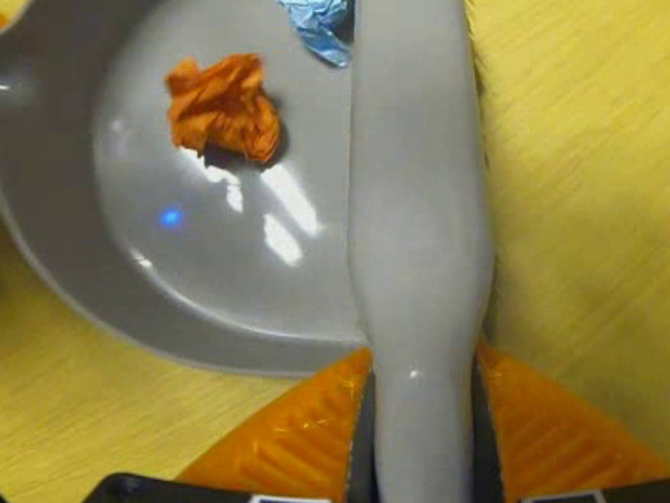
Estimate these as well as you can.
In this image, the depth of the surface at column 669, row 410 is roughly 17 centimeters.
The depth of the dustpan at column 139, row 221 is 19 centimeters.
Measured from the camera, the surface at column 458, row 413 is 10 centimeters away.
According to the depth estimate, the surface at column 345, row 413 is 11 centimeters from the camera.
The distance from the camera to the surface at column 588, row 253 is 18 centimeters.
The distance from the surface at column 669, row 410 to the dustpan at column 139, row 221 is 21 centimeters.
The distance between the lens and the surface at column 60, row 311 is 21 centimeters.
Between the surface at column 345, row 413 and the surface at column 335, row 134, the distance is 11 centimeters.
